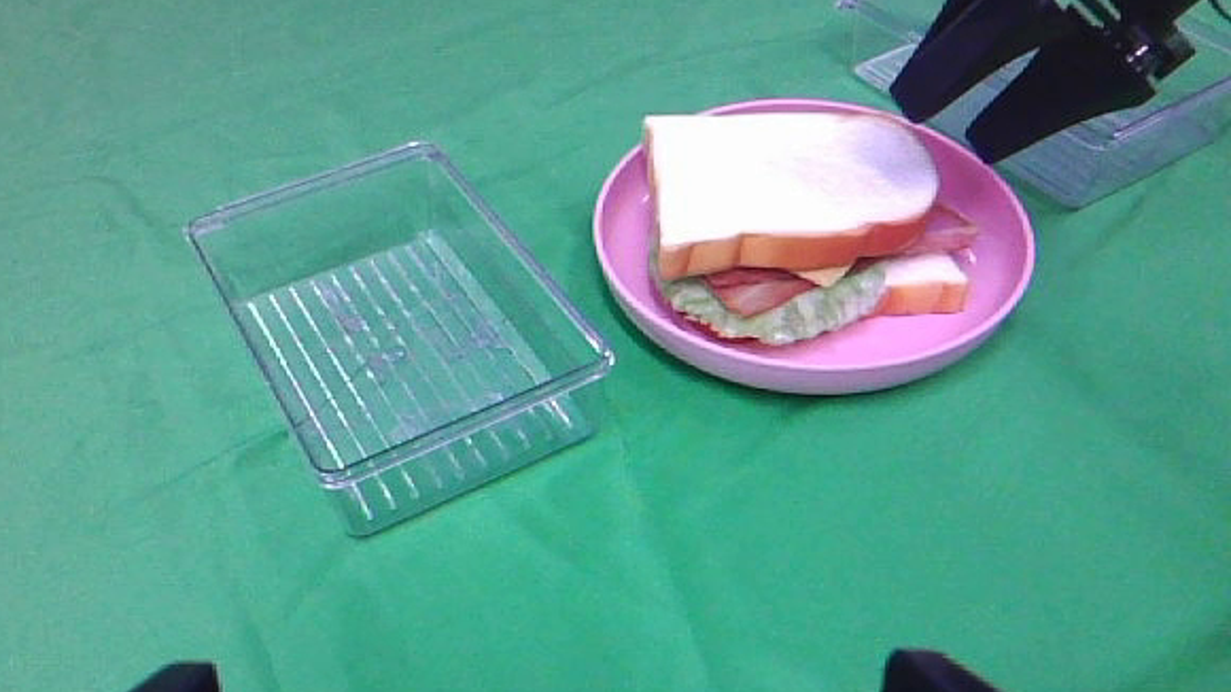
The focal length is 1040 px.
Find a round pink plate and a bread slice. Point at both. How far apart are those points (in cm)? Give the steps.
Round pink plate: at (875, 353), depth ≈ 49.1 cm
Bread slice: at (799, 192), depth ≈ 49.4 cm
Gap in the image plane ≈ 8.4 cm
Depth gap = 49.4 − 49.1 = 0.3 cm
Distance = √(gap in the image plane² + depth gap²) = √(8.4² + 0.3²) = 8.4 cm
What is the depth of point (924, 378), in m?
0.486
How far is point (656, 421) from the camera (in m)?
0.474
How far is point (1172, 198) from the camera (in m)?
0.563
